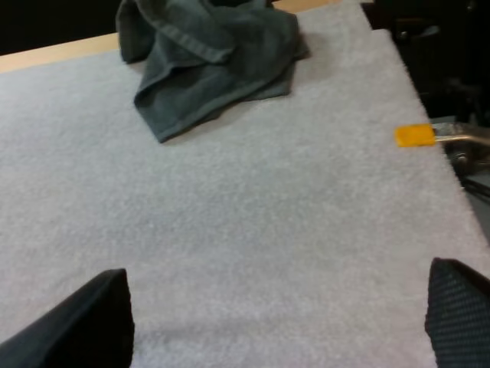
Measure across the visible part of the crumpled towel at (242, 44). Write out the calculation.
True span ≈ 19.7 cm
Opposite edges: (144, 71), (298, 29)
Span in the image = sqrt((298 - 144)^2 + (71 - 29)^2) = 160 px
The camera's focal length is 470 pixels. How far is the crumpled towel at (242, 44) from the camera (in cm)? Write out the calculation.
Depth = focal length * true span / span in the image = 470 * 19.7 / 160 = 57.9 cm
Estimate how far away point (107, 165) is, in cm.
51.2
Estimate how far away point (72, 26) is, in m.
1.059
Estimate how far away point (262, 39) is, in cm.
56.2
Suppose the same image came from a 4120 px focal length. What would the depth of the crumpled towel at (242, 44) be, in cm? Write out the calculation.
Depth = focal length * true span / span in the image = 4120 * 19.7 / 160 = 507.3 cm
